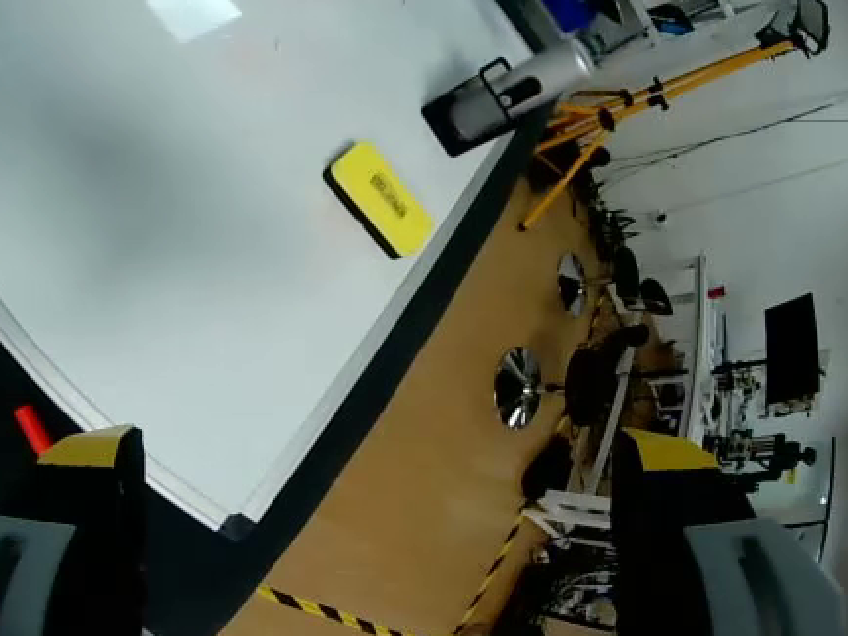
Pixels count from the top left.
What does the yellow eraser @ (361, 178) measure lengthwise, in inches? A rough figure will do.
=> 4 inches
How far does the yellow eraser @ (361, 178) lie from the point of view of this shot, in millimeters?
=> 361 millimeters
